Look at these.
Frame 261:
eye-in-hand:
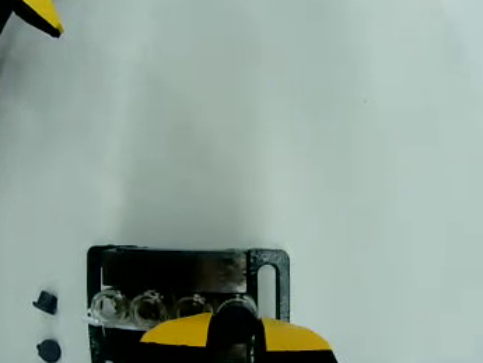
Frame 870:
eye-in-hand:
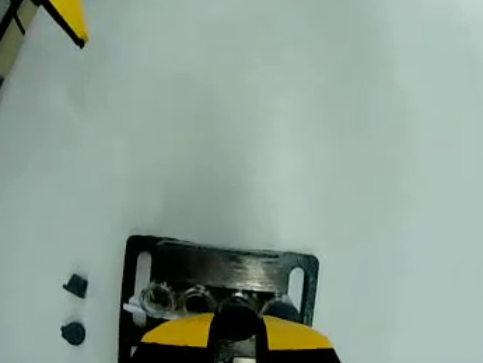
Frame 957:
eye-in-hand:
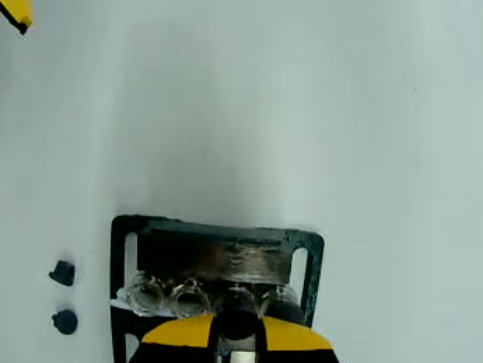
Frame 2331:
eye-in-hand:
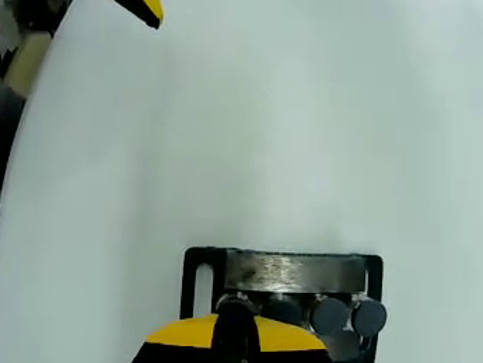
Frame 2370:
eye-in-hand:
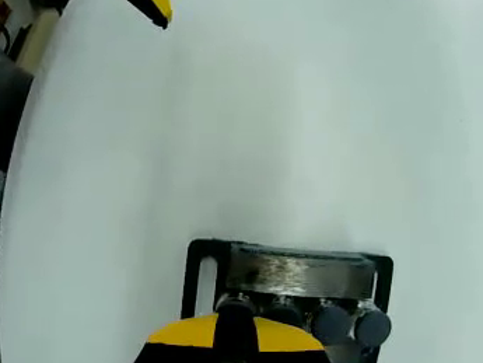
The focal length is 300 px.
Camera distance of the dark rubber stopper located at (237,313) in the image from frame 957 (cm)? 12.0
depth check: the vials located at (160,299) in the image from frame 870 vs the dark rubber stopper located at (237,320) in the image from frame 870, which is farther vials
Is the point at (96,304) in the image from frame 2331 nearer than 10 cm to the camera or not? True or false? false
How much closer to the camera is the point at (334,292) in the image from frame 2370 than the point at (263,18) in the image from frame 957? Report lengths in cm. 5.1
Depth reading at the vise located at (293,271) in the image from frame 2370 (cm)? 14.4
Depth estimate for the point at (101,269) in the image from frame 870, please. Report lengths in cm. 19.6
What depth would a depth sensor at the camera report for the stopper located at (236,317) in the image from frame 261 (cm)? 11.9
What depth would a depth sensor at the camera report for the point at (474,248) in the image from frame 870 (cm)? 21.5
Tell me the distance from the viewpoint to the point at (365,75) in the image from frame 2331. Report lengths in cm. 23.4
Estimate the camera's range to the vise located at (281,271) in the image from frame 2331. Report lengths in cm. 15.1
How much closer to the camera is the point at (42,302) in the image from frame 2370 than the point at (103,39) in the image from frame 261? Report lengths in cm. 4.4
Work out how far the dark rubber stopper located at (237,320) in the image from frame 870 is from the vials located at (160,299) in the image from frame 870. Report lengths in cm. 5.2
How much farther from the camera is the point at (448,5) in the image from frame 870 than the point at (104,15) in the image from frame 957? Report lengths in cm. 9.7
